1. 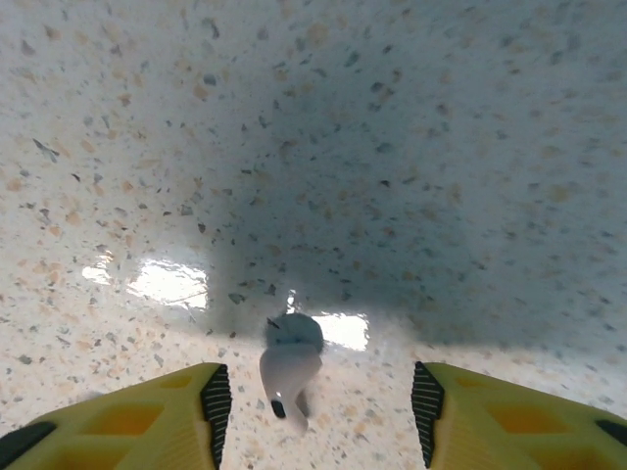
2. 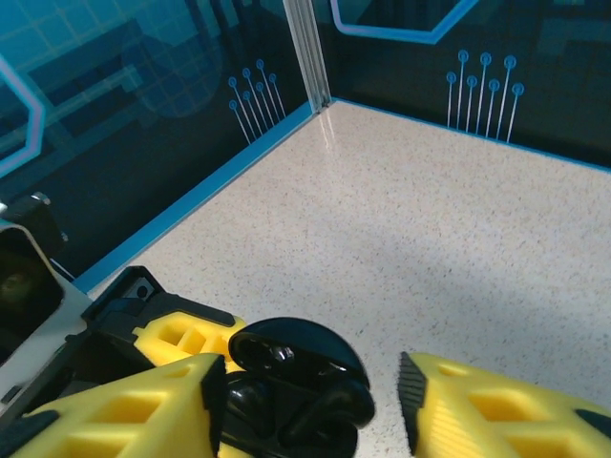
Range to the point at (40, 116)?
About 53.4 cm.
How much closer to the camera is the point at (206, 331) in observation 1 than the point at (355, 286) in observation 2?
39.5 cm.
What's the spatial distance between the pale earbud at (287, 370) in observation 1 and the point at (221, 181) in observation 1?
About 5.2 cm.
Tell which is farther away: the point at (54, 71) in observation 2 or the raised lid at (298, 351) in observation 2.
The point at (54, 71) in observation 2.
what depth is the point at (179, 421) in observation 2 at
About 6.3 cm.
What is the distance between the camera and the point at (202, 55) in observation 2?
About 66.6 cm.
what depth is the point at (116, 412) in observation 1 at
About 6.9 cm.
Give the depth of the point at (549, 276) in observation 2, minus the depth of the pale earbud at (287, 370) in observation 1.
34.5 cm.
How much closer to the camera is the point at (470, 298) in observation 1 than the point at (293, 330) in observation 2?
2.2 cm.
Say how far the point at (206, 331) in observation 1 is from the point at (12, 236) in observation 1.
About 5.8 cm.
